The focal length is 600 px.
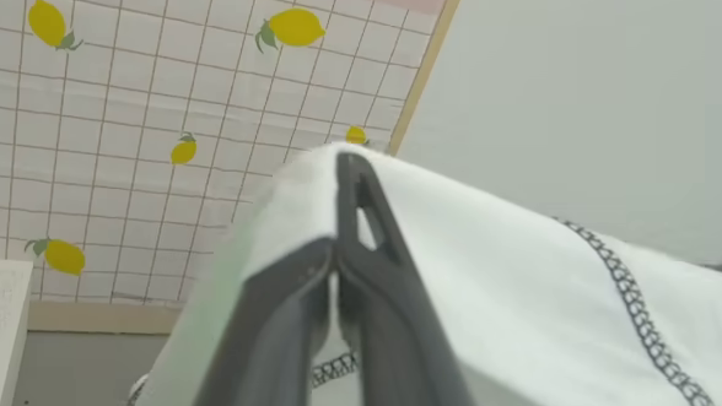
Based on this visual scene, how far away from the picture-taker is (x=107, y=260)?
2.740ft

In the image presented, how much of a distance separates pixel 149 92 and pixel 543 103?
0.727 meters

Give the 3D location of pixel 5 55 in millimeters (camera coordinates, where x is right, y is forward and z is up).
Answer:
(-394, 625, 162)

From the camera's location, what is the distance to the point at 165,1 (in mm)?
643

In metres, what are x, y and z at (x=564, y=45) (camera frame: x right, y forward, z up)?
(0.350, 1.065, 0.276)

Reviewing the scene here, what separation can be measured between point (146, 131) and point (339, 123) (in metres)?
0.250

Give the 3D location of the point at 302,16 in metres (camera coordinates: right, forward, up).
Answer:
(-0.071, 0.702, 0.223)

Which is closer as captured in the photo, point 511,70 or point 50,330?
point 50,330

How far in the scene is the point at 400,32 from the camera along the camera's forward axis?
2.474 ft

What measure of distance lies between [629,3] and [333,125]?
1.988 feet

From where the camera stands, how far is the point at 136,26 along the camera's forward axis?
65.0 centimetres

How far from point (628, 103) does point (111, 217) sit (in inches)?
37.78

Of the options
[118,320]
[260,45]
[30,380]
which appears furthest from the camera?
[118,320]

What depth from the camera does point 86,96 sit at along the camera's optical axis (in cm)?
68.3

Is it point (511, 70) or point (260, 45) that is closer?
point (260, 45)

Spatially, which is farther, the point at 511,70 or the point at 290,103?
the point at 511,70

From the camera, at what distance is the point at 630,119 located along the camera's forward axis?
122.4cm

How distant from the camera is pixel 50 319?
867 mm

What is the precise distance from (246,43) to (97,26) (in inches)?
6.65

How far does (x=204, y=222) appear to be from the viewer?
33.25 inches

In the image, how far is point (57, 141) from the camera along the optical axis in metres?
0.705

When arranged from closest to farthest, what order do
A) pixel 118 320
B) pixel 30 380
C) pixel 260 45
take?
pixel 260 45, pixel 30 380, pixel 118 320

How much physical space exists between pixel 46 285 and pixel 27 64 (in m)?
0.339
